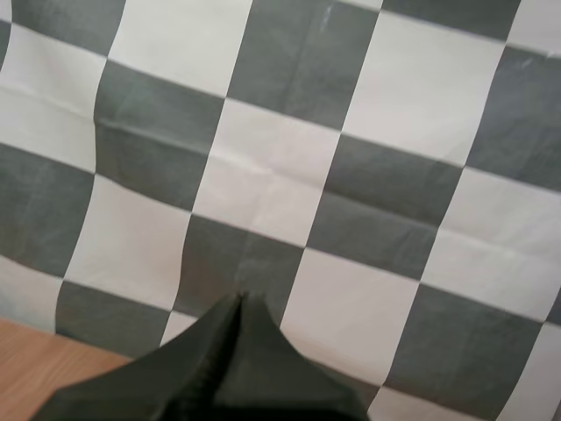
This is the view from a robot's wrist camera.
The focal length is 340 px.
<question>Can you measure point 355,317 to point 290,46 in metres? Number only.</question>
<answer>0.358</answer>
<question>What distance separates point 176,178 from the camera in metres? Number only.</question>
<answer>0.442</answer>
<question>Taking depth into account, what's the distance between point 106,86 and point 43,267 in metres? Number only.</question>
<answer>0.267</answer>
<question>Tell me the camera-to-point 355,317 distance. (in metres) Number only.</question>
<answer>0.449</answer>
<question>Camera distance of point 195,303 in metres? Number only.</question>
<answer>0.478</answer>
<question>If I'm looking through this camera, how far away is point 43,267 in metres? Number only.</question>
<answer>0.475</answer>
